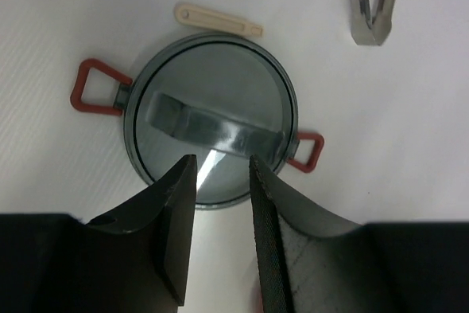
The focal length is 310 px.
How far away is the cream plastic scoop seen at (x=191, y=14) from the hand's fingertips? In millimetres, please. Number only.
130

